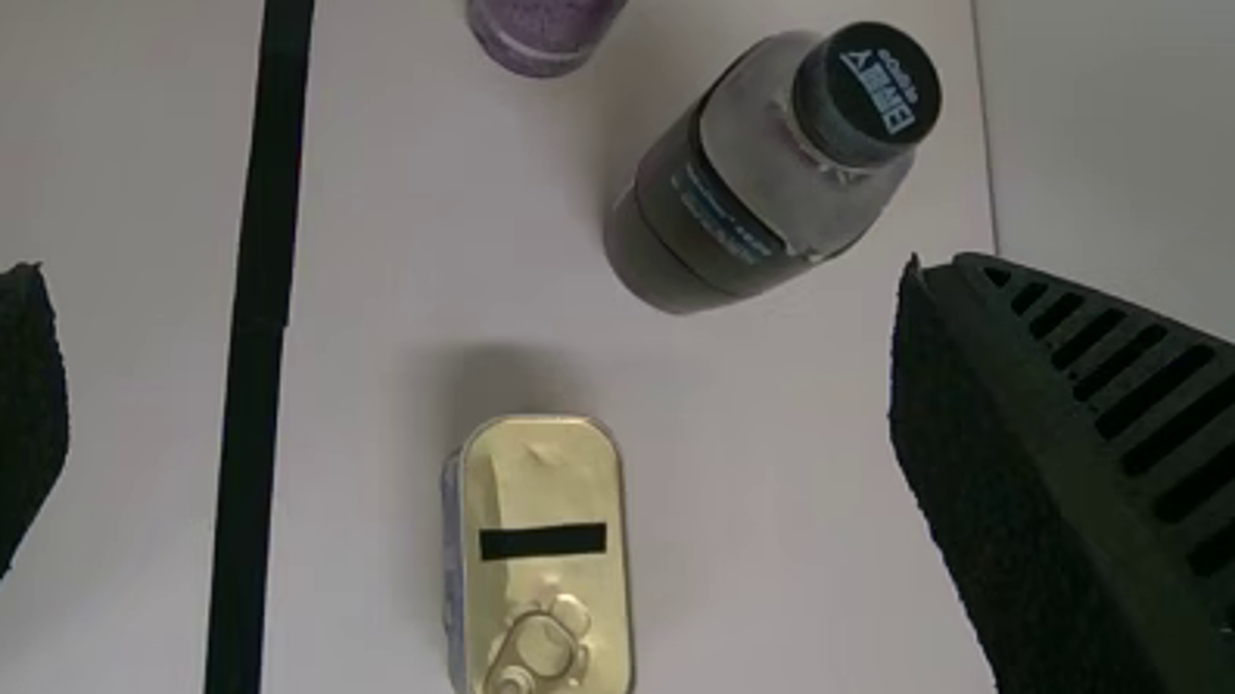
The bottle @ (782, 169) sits 14 in from the camera.
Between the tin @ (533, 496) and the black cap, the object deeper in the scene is the tin.
